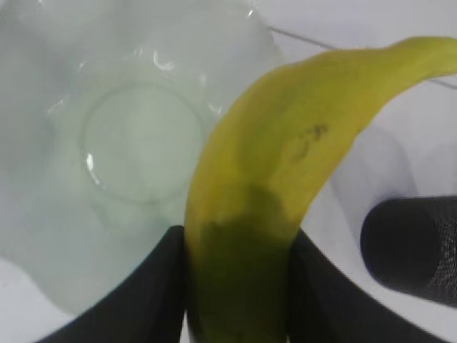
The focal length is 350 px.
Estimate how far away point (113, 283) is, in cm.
24.9
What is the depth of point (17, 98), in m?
0.247
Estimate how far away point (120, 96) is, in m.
0.265
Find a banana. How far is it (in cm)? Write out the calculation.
Position in the image: (285, 171)
Endpoints: (196, 319), (368, 48)
Size in pixels = sqrt((368 - 196)**2 + (319 - 48)**2) = 321 px
Real size ~ 8.7 cm
Distance from the camera = focal length * real size / size in pixels = 350 * 8.7 / 321 = 9.5 cm
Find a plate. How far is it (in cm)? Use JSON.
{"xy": [136, 143], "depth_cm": 26.6}
